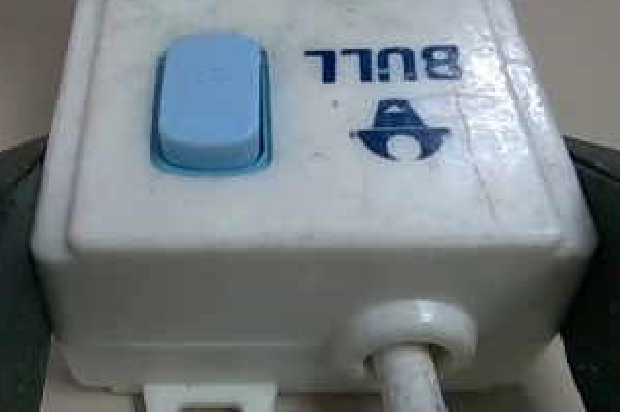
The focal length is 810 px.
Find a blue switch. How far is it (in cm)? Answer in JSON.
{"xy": [212, 70], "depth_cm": 9.0}
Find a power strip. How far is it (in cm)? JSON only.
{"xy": [308, 171], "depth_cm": 8.4}
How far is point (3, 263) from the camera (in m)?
0.074
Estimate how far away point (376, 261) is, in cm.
8.0
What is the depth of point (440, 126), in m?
0.088
